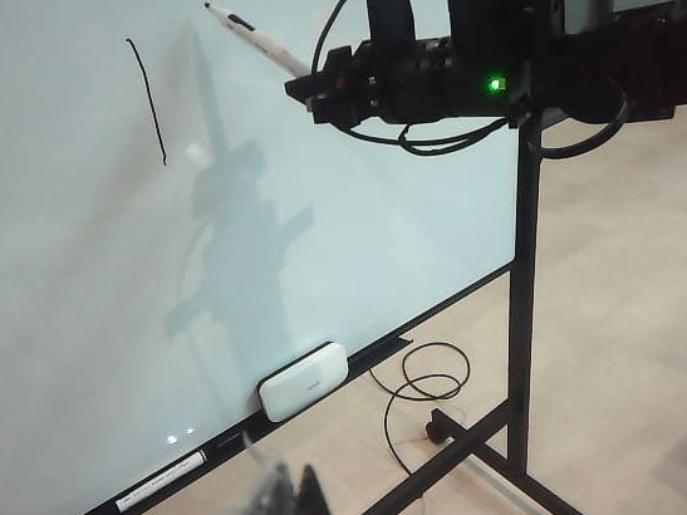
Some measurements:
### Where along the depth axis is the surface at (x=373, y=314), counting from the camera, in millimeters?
826 millimeters

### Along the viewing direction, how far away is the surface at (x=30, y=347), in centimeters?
55.0 centimeters

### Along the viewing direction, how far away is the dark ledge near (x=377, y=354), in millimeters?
839 millimeters

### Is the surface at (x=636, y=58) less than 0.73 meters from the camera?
yes

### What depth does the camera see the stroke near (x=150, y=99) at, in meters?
0.539 meters

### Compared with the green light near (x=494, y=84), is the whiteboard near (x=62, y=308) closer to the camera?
no

